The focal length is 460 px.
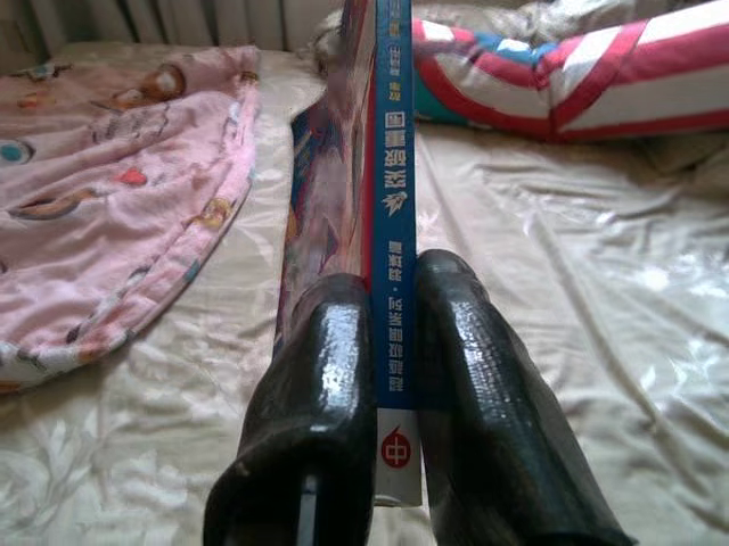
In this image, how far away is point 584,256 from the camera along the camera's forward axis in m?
0.700

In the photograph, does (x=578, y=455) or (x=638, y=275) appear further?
(x=638, y=275)

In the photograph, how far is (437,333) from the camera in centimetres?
7.1

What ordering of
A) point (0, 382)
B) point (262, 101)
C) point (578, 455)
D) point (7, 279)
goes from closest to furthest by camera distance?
point (578, 455) < point (0, 382) < point (7, 279) < point (262, 101)

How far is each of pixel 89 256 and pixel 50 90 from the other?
0.621 m

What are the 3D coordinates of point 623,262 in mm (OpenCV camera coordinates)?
(409, -8, 695)

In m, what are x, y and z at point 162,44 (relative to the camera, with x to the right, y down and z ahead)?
(-0.585, -0.661, 1.341)

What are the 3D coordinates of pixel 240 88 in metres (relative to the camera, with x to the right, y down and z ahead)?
(-0.277, -0.418, 1.055)

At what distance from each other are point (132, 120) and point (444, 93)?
2.059ft

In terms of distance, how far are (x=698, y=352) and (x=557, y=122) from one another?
22.04 inches

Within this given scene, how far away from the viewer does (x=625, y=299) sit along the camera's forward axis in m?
0.628

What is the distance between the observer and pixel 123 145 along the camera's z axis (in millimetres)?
805

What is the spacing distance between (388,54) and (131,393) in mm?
473

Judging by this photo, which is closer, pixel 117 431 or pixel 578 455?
pixel 578 455

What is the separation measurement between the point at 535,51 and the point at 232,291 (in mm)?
792

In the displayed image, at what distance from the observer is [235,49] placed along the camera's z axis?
3.529ft

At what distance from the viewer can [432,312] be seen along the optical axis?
2.97 inches

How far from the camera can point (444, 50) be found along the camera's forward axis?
0.948 metres

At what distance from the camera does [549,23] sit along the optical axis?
3.684ft

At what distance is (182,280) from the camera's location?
1.910 ft

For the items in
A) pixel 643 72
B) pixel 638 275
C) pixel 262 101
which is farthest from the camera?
pixel 262 101

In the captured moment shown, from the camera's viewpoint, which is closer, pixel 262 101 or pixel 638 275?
pixel 638 275

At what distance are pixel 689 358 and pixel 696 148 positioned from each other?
556mm
